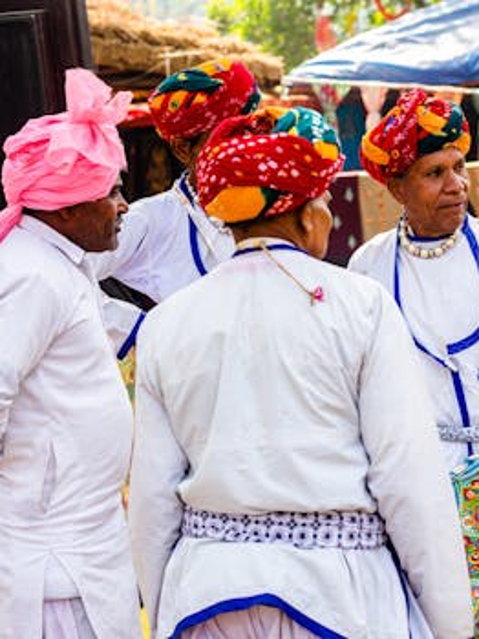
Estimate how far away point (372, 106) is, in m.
11.719
